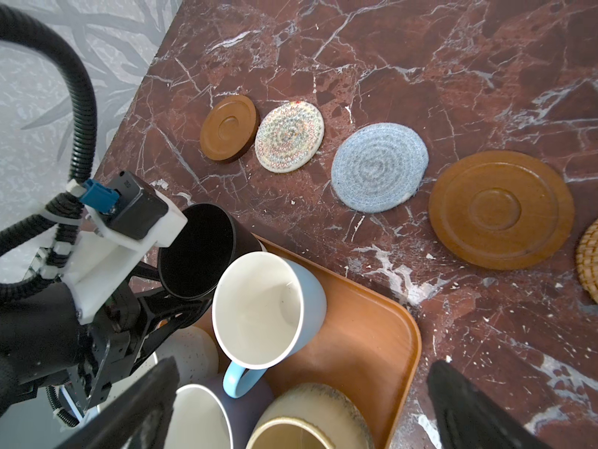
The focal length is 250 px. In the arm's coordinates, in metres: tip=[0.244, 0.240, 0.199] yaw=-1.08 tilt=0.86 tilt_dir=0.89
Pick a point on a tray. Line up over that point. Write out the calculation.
Tray: at (361, 356)
Where the gripper would land: (372, 333)
Offset right in the image ~ -0.011 m
Offset up in the image ~ -0.021 m
Image right, in the arm's axes = (cos(yaw), sin(yaw)) = (cos(-1.08), sin(-1.08)) = (0.471, -0.882)
Image up, in the arm's axes = (-sin(yaw), cos(yaw)) = (0.882, 0.471)
Move = offset right * image right + offset up * image up = -0.011 * (0.471, -0.882) + (-0.021) * (0.882, 0.471) = (-0.024, 0.000) m
New position = tip + move = (0.244, 0.240) + (-0.024, 0.000) = (0.220, 0.240) m
Length of the move = sqrt((-0.024)**2 + 0.000**2) = 0.024 m
Lined up to begin with (within 0.02 m)? 0.024 >= 0.02, so no
